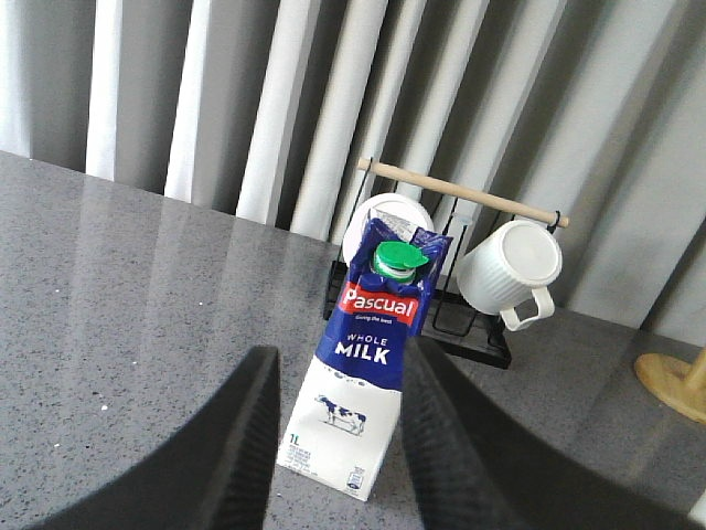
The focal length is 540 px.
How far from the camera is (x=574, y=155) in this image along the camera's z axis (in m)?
0.727

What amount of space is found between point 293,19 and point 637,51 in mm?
418

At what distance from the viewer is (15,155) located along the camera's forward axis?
0.768 metres

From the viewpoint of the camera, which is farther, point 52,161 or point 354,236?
point 52,161

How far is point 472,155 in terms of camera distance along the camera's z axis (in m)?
0.748

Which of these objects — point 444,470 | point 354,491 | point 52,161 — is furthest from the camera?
point 52,161

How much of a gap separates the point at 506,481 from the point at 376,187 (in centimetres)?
66.8

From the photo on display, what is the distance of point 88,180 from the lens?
2.502ft

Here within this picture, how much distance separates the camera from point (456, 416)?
0.084 m

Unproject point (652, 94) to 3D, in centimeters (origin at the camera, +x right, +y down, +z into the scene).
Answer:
(39.9, -19.5, 72.8)

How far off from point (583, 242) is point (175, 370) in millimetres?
622

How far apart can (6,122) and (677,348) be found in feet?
3.359

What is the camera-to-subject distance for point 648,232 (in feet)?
2.563

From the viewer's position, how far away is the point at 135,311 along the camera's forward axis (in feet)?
1.765

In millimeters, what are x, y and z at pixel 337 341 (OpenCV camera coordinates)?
(-11, 67, 358)

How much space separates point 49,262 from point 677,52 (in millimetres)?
793

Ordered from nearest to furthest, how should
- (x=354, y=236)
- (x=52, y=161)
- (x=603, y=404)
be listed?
1. (x=354, y=236)
2. (x=603, y=404)
3. (x=52, y=161)

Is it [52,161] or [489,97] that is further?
[52,161]

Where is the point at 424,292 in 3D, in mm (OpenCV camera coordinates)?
(46, 33, 349)

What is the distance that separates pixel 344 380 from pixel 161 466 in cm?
30.4

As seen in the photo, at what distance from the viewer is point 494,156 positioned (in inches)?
28.85

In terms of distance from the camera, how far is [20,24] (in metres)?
0.694

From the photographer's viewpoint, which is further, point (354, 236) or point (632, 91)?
point (632, 91)
